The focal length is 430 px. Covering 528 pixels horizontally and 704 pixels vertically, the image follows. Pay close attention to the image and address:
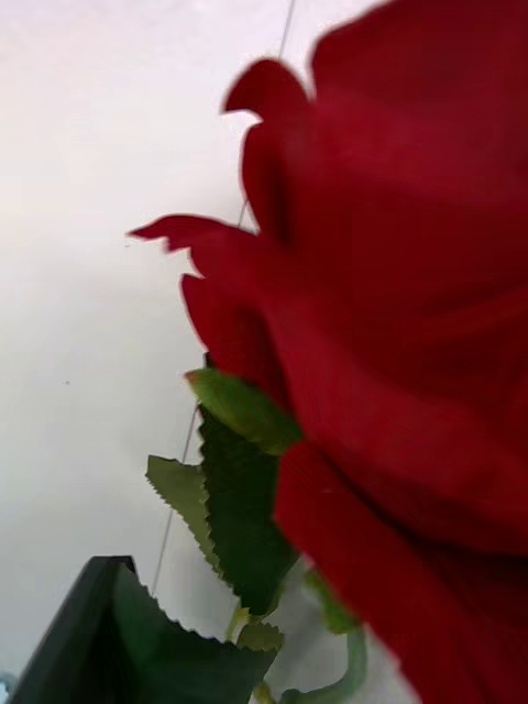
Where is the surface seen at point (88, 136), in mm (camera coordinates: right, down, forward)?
(-48, -61, 121)

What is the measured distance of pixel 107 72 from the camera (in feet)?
0.38

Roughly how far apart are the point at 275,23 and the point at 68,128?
0.06 metres

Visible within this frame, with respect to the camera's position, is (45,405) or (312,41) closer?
(312,41)

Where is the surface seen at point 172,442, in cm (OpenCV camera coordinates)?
(-2.5, 2.5, 12.3)

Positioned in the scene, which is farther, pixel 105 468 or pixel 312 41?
pixel 105 468

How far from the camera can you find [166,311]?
0.12 m

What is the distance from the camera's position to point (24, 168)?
0.13 metres

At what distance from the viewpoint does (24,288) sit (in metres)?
0.14

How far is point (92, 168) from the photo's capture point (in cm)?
12.1

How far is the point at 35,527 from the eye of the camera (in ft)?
0.49

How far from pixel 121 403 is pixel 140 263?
1.63 inches

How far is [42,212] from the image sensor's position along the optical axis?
13.0 cm

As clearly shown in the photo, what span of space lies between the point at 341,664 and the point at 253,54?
0.15 metres

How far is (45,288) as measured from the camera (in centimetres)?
13.3

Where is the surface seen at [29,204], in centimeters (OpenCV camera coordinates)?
(-7.0, -4.6, 13.1)

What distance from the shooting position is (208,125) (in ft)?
0.35

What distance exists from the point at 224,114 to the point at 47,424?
0.11 meters

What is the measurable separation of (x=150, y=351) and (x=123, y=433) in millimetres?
28

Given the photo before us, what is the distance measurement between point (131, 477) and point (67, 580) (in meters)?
0.05
